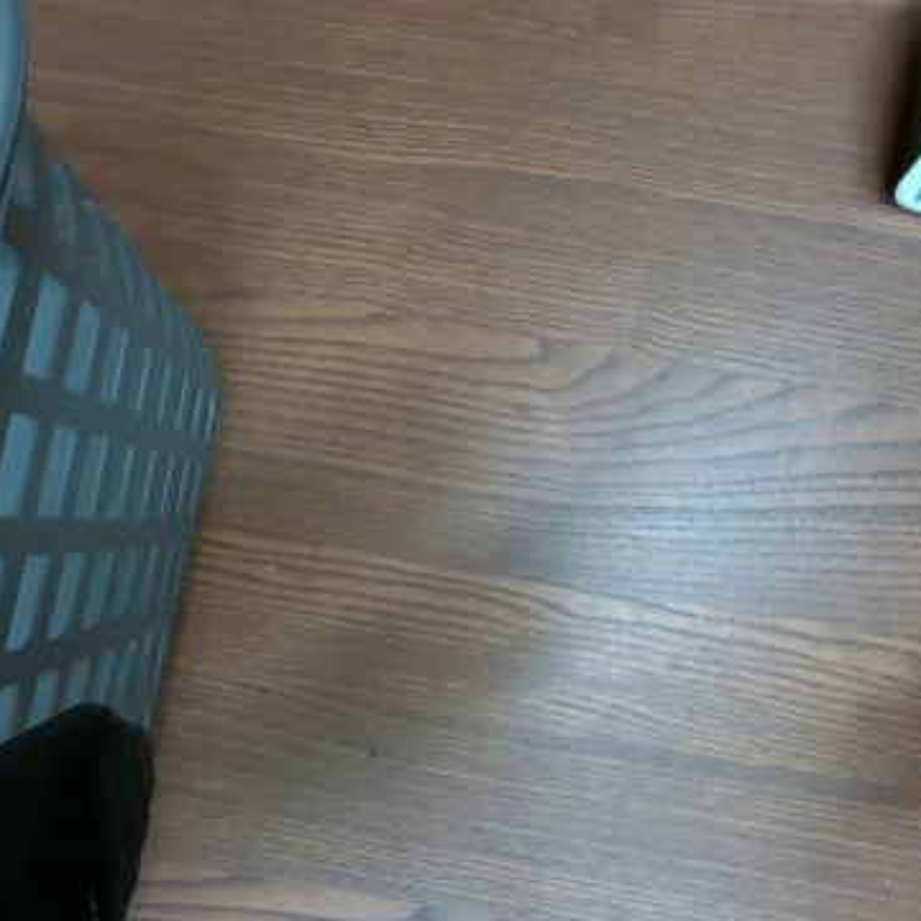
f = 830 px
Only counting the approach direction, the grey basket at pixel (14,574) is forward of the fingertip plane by 10.6 centimeters.
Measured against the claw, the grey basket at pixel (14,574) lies left.
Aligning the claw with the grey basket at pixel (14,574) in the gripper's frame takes 13.3 centimeters left and 4.6 centimeters down.
